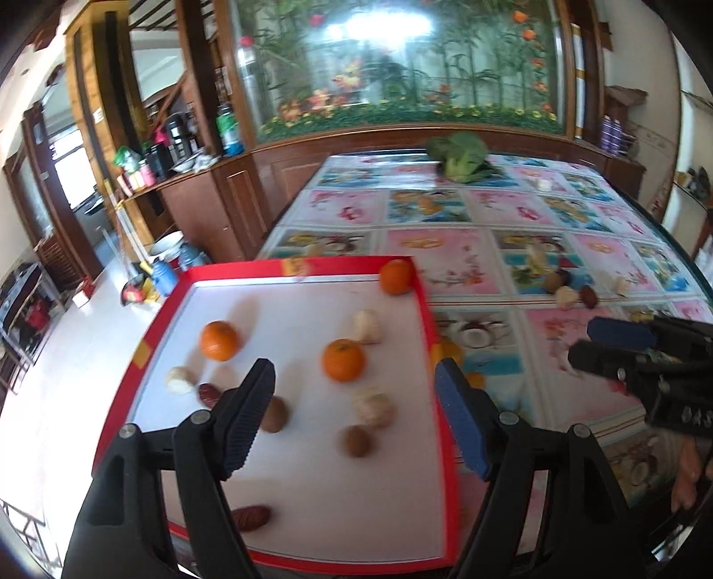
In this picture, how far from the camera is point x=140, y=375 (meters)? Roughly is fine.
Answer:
It's about 0.19 meters away.
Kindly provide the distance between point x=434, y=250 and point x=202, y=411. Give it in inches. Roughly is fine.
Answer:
Looks like 12 inches.
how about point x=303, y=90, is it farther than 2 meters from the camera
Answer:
No.
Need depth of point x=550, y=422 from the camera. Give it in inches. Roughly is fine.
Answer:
Roughly 6 inches.
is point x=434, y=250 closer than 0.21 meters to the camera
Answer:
No.
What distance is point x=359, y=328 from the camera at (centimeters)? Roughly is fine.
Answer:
It's about 21 centimeters away.
